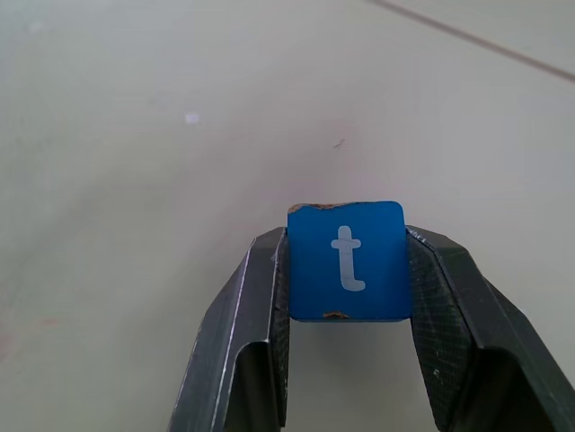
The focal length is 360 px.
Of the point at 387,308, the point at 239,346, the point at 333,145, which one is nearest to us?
the point at 239,346

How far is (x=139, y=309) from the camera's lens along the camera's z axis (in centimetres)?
9.9

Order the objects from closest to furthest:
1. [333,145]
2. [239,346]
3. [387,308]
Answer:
[239,346] < [387,308] < [333,145]

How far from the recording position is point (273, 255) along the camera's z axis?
82mm

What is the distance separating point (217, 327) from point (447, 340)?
4.2cm

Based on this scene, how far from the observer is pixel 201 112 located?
129 millimetres

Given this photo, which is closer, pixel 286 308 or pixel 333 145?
pixel 286 308

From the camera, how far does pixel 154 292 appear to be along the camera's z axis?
10.0 centimetres

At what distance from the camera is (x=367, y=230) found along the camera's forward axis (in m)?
0.10

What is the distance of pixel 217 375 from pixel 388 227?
0.06 m

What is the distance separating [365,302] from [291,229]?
28 mm

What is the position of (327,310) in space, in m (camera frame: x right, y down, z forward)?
(0.011, 0.023, 0.088)

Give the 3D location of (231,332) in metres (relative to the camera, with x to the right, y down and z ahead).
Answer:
(-0.009, 0.021, 0.062)

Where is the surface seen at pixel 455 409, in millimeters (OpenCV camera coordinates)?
(31, 35, 63)

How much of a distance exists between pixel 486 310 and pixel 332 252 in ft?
0.13

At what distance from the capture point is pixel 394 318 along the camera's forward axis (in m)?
0.09

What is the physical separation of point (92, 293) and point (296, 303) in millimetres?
60

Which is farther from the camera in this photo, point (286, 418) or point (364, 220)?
point (364, 220)

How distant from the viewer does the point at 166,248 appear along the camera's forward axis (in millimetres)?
107

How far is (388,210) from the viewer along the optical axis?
9.7 cm

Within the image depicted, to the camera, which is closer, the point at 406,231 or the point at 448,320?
the point at 448,320

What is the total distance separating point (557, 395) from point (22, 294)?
0.13m

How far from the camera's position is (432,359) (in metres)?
0.07
